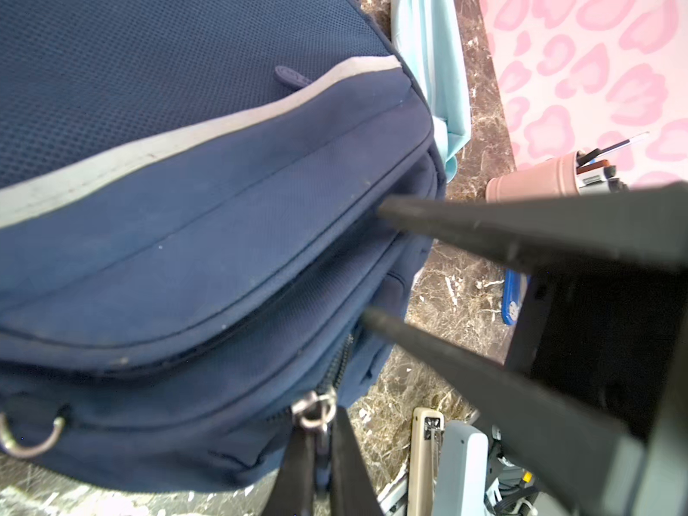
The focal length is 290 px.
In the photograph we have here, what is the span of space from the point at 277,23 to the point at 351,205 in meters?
0.11

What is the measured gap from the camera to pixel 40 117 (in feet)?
0.24

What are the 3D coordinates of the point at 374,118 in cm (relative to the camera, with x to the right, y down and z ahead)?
(1.6, -7.0, 15.5)

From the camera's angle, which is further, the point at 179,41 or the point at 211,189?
the point at 179,41

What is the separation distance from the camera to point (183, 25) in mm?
114

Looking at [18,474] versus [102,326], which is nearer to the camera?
[102,326]

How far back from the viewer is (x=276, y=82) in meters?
0.13

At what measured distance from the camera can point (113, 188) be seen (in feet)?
0.24

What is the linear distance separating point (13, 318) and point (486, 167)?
0.57 meters

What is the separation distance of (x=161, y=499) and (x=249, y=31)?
264mm

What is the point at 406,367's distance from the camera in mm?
334

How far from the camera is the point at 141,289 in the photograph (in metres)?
0.07

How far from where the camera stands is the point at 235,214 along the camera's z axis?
0.09 m

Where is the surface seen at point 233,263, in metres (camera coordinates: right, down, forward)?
(-0.032, 0.001, 0.082)

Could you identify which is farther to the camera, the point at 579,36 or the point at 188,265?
the point at 579,36

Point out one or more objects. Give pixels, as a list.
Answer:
- metal D-ring (28, 435)

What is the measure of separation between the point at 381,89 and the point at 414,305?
0.25 metres

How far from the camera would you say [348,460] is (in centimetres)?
6.9
